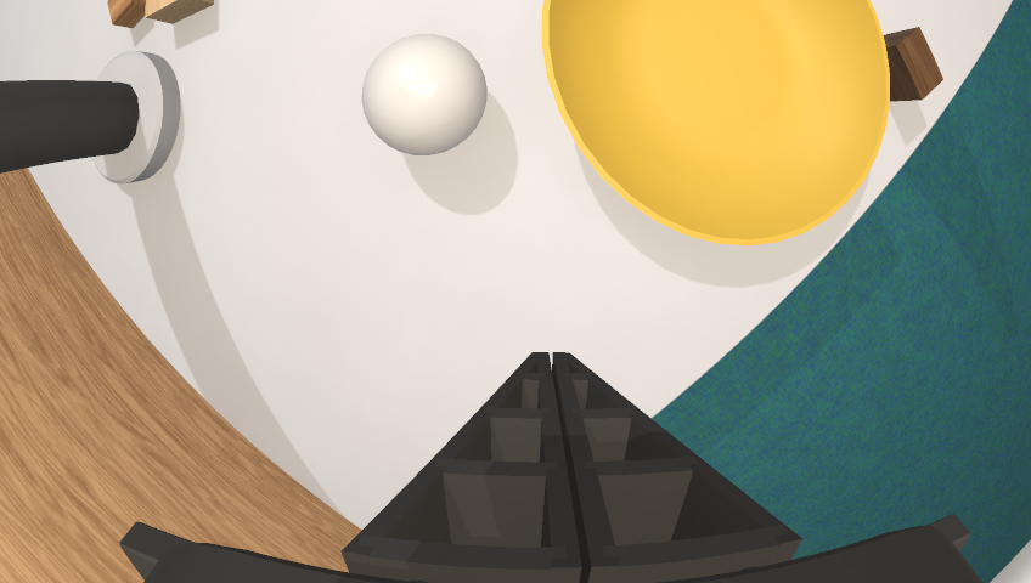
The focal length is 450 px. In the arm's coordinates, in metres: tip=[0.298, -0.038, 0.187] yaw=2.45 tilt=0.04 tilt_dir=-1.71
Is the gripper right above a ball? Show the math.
Ball: pixel (424, 95)
Spot straight below the gripper: (542, 257)
Gap right in the picture ≈ -0.048 m
Gap up in the picture ≈ 0.078 m
Picture right, in the arm's axes = (cos(yaw), sin(yaw)) = (cos(2.45), sin(2.45)) = (-0.770, 0.638)
Picture up, in the arm's axes = (-sin(yaw), cos(yaw)) = (-0.638, -0.770)
Move = gap right × picture right + gap up × picture up = -0.048 × (-0.770, 0.638) + 0.078 × (-0.638, -0.770) = (-0.013, -0.091) m
Goal = tip + move = (0.298, -0.038) + (-0.013, -0.091) = (0.285, -0.129) m
Distance to move = √((-0.013)² + (-0.091)²) = 0.092 m
Lined up (within 0.02 m)? 0.092 ≥ 0.02, so no
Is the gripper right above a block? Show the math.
Block: pixel (911, 66)
Spot straight below the gripper: (542, 257)
Gap right in the picture ≈ 0.205 m
Gap up in the picture ≈ 0.127 m
Picture right, in the arm's axes = (cos(yaw), sin(yaw)) = (cos(2.45), sin(2.45)) = (-0.770, 0.638)
Picture up, in the arm's axes = (-sin(yaw), cos(yaw)) = (-0.638, -0.770)
Move = gap right × picture right + gap up × picture up = 0.205 × (-0.770, 0.638) + 0.127 × (-0.638, -0.770) = (-0.239, 0.033) m
Goal = tip + move = (0.298, -0.038) + (-0.239, 0.033) = (0.059, -0.005) m
Distance to move = √((-0.239)² + 0.033²) = 0.241 m
Lined up (within 0.02 m)? 0.241 ≥ 0.02, so no
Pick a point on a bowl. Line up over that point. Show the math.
Bowl: pixel (722, 107)
Spot straight below the gripper: (542, 257)
Gap right in the picture ≈ 0.093 m
Gap up in the picture ≈ 0.085 m
Picture right, in the arm's axes = (cos(yaw), sin(yaw)) = (cos(2.45), sin(2.45)) = (-0.770, 0.638)
Picture up, in the arm's axes = (-sin(yaw), cos(yaw)) = (-0.638, -0.770)
Move = gap right × picture right + gap up × picture up = 0.093 × (-0.770, 0.638) + 0.085 × (-0.638, -0.770) = (-0.126, -0.006) m
Goal = tip + move = (0.298, -0.038) + (-0.126, -0.006) = (0.172, -0.044) m
Distance to move = √((-0.126)² + (-0.006)²) = 0.126 m
Lined up before moving (within 0.02 m)? 0.126 ≥ 0.02, so no
